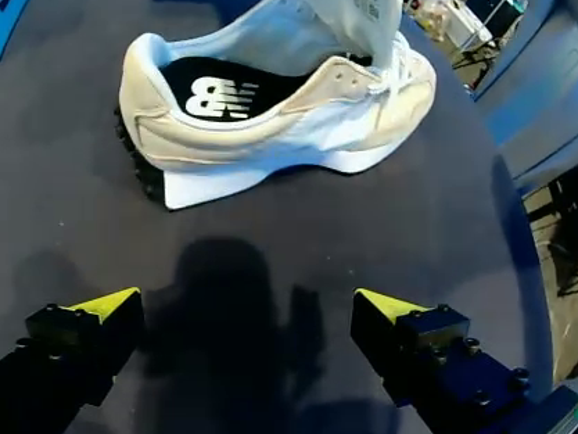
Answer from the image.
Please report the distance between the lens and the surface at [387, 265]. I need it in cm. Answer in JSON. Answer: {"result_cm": 23.5}
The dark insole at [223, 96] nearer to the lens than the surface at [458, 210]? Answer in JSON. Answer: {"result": true}
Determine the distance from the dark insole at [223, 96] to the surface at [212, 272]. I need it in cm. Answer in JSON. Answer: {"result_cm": 12.4}
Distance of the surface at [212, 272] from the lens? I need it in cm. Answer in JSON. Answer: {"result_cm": 20.6}
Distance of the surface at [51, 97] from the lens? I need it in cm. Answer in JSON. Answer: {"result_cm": 21.4}
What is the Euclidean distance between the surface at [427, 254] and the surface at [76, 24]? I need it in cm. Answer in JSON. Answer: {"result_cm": 49.5}
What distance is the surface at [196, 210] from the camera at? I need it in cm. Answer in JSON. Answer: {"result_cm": 21.6}
